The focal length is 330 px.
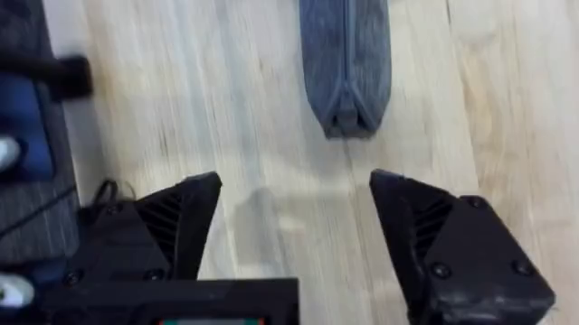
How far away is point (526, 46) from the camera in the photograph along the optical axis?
35.1 centimetres

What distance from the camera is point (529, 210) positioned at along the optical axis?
354 mm

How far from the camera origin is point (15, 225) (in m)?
1.32

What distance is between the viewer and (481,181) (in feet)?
1.17

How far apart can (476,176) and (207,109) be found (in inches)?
11.98

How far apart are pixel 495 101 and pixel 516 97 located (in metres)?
0.02

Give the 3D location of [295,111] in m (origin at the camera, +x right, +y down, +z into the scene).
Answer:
(0.002, -0.052, 0.368)

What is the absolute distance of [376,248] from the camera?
36.5cm

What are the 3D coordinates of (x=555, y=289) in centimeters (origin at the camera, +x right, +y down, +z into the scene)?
(28.0, 14.1, 35.3)

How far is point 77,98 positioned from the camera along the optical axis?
0.38 m

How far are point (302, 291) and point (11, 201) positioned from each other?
1468 mm

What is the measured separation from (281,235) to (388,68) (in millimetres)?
209

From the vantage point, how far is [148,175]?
14.99 inches

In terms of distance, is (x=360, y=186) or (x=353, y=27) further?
(x=360, y=186)

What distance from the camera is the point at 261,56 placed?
0.37 meters

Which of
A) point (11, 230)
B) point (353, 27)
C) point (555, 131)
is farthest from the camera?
point (11, 230)

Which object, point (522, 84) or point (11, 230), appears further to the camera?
point (11, 230)

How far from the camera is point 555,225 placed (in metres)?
0.35

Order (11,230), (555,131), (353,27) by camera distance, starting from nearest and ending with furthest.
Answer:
(353,27), (555,131), (11,230)

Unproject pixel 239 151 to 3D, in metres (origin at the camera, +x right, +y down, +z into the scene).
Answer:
(-0.061, -0.007, 0.373)

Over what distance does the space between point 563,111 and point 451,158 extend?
0.12 metres

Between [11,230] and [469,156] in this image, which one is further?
[11,230]

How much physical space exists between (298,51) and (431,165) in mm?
193
